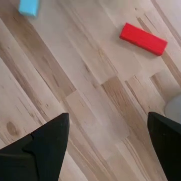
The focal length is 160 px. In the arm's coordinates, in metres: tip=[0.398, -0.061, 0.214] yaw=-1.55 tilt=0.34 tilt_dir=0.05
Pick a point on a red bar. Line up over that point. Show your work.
Red bar: pixel (143, 39)
Spot straight below the gripper: (101, 98)
Error right in the image ≈ 0.079 m
Error up in the image ≈ 0.115 m
Image right, in the arm's axes = (cos(yaw), sin(yaw)) = (cos(-1.55), sin(-1.55)) = (0.021, -1.000)
Image up, in the arm's axes = (-sin(yaw), cos(yaw)) = (1.000, 0.021)
Move = error right × image right + error up × image up = 0.079 × (0.021, -1.000) + 0.115 × (1.000, 0.021) = (0.117, -0.077) m
Target = tip + move = (0.398, -0.061) + (0.117, -0.077) = (0.515, -0.138) m
Distance to move = √(0.117² + (-0.077)²) = 0.140 m
Lined up before moving (within 0.02 m)? 0.140 ≥ 0.02, so no
